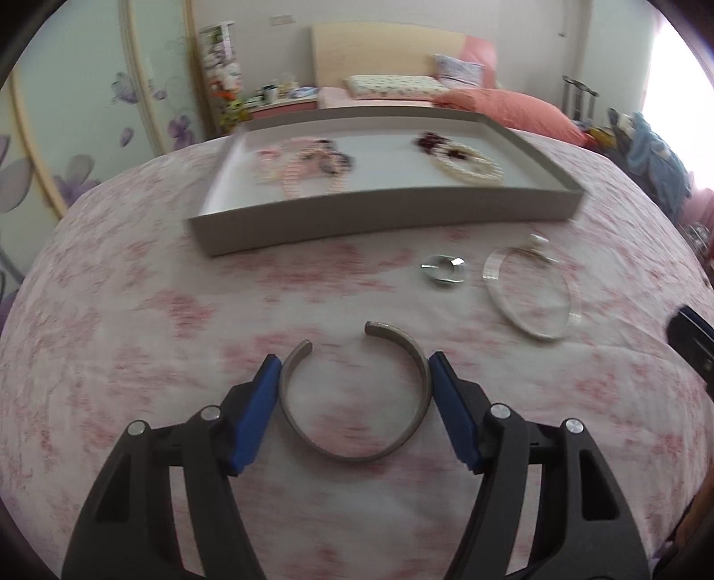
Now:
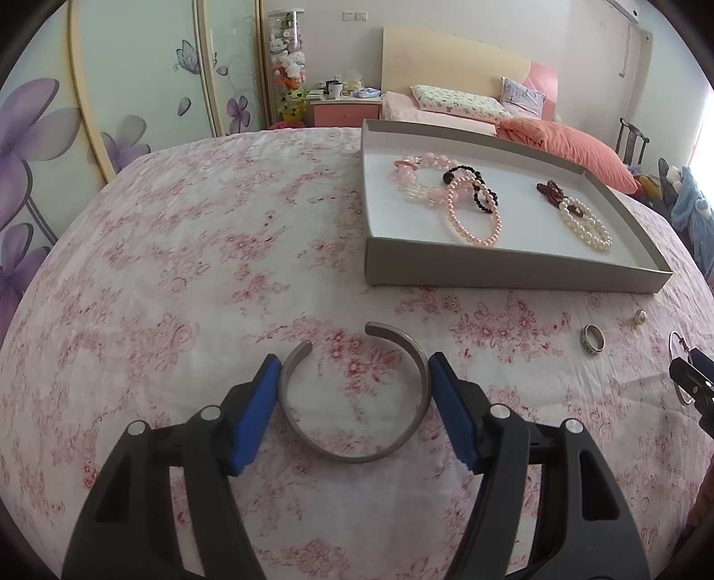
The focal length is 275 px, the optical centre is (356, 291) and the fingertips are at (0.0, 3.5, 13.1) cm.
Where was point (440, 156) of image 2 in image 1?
[302, 137]
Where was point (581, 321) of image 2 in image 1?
[434, 254]
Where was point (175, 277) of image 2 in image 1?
[95, 283]
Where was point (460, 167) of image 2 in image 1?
[316, 141]
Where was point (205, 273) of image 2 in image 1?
[111, 275]
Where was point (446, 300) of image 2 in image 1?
[264, 257]
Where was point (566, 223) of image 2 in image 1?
[440, 167]
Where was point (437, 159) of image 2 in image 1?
[301, 142]
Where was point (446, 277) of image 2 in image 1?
[263, 236]
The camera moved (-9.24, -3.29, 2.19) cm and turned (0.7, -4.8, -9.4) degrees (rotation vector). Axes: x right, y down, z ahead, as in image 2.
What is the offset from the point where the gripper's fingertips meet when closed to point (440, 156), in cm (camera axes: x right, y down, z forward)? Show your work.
In image 1: (302, 137)
Lens distortion: too large to triangulate
Depth by eye ≈ 24.8 cm
Right of the camera ≈ 8.6 cm
Down from the camera ≈ -13.8 cm
From the fingertips = (right, down, depth) - fingertips = (8.6, -13.8, 24.8) - (0.0, 3.5, 13.1) = (8.6, -17.3, 11.7) cm
Between the fingers? no
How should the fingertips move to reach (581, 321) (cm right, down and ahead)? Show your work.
In image 1: (434, 254)
Lens distortion: too large to triangulate
Depth by eye ≈ 14.2 cm
Right of the camera ≈ 15.7 cm
Down from the camera ≈ 2.1 cm
From the fingertips = (right, down, depth) - fingertips = (15.7, 2.1, 14.2) - (0.0, 3.5, 13.1) = (15.7, -1.4, 1.1) cm
Between the fingers? no
